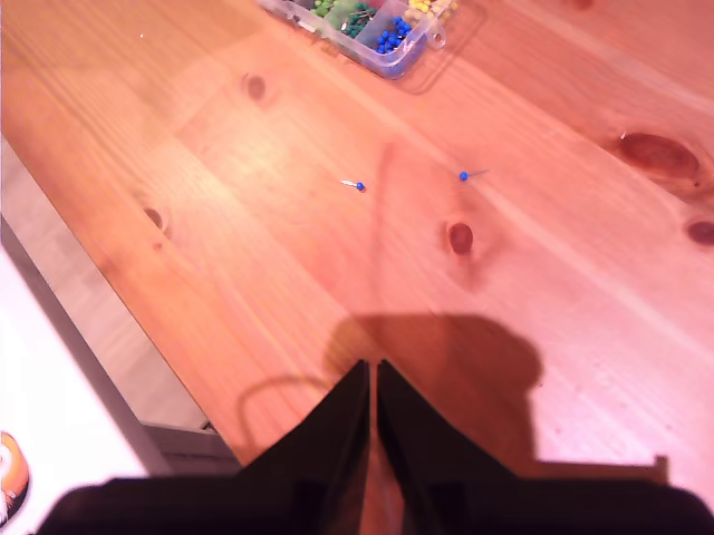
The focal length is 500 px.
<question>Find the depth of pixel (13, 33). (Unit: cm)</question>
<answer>38.6 cm</answer>
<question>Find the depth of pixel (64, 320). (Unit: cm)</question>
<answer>29.1 cm</answer>
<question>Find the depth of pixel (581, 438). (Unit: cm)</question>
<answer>20.4 cm</answer>
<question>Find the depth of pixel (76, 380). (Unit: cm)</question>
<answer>27.3 cm</answer>
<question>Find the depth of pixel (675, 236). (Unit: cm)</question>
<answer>21.7 cm</answer>
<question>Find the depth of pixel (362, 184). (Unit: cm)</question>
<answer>26.4 cm</answer>
